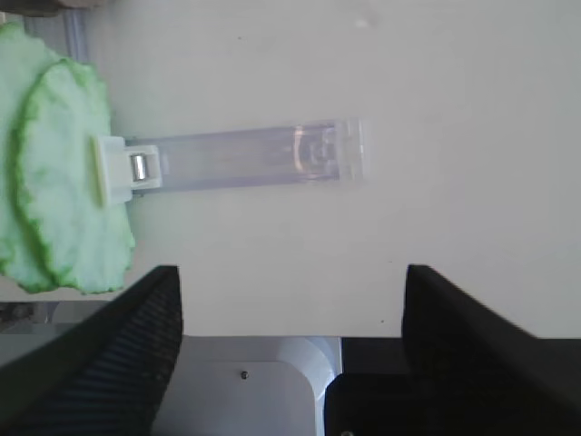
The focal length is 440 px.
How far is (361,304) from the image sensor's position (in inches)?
10.80

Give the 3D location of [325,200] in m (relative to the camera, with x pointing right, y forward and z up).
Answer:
(0.020, 0.269, 0.002)

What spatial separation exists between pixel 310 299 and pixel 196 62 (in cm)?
16.1

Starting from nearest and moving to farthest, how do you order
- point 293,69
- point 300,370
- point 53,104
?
point 53,104 → point 293,69 → point 300,370

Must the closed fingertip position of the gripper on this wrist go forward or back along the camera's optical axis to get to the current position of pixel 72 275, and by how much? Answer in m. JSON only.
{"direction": "forward", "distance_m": 0.080}

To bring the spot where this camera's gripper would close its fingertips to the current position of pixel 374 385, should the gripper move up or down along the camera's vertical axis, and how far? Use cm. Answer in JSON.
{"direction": "down", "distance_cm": 9.1}

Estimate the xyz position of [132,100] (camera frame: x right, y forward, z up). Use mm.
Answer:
(-100, 276, 64)

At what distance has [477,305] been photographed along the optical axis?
96mm

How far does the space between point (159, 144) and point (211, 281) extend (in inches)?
3.63

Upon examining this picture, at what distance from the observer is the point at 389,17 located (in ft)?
0.820

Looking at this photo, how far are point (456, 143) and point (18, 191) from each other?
0.218m

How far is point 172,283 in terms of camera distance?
0.367 ft

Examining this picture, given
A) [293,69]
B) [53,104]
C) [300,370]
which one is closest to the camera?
[53,104]

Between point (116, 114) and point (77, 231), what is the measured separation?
9.8 centimetres

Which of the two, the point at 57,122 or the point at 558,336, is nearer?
the point at 57,122

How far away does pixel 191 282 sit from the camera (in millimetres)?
287

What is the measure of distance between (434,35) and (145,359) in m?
0.227

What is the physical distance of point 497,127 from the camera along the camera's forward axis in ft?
0.822

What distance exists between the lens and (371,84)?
0.839 ft

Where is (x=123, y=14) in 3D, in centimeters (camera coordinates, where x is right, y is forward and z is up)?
(-10.2, 26.9, 11.4)

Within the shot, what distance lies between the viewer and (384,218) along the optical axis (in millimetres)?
265

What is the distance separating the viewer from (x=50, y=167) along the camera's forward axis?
0.191 m

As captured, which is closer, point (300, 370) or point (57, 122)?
point (57, 122)

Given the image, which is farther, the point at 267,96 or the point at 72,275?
the point at 267,96

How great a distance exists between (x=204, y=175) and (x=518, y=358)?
0.743 ft

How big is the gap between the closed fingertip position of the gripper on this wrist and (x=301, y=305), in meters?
0.162

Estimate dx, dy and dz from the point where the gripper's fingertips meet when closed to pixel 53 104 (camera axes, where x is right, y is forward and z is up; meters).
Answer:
(-0.106, 0.076, 0.069)
